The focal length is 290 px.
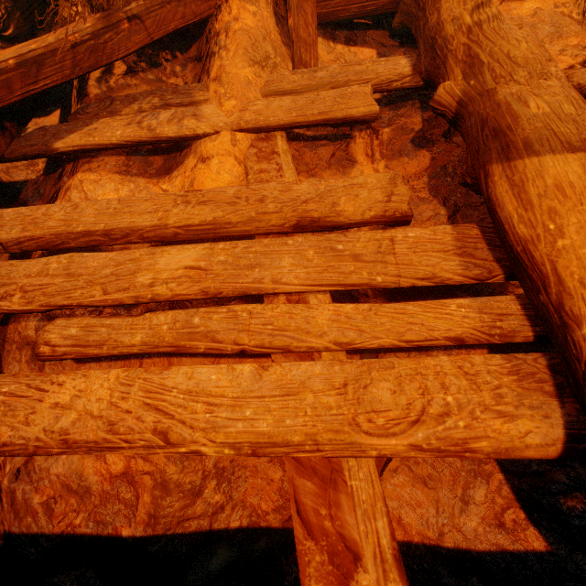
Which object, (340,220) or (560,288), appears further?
(340,220)

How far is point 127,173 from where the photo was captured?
1.76 m

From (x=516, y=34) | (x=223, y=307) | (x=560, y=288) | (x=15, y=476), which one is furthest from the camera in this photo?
(x=15, y=476)

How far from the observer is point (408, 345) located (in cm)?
89

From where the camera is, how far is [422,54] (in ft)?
5.10

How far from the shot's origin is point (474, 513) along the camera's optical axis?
3.37 ft

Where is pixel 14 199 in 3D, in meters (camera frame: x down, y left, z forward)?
(-0.64, 1.91, 2.01)

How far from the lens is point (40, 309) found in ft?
3.63

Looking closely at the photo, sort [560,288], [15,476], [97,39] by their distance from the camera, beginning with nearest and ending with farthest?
[560,288], [15,476], [97,39]

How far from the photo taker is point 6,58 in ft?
4.78

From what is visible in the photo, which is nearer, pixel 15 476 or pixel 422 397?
pixel 422 397

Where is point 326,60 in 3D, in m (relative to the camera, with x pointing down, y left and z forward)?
(-1.58, -0.23, 1.99)

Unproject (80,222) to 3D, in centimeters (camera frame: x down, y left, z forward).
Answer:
(-31, 93, 129)

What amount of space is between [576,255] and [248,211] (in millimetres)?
1023

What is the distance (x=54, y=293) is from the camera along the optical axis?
3.69 feet

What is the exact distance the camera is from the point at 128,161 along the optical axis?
1795 mm

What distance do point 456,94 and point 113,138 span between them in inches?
67.2

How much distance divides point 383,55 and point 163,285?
2.25 m

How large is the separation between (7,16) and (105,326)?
219 cm

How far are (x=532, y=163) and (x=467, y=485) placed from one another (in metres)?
1.10

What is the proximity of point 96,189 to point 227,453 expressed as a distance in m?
1.68

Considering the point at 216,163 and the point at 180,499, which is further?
the point at 216,163

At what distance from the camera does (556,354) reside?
809 millimetres
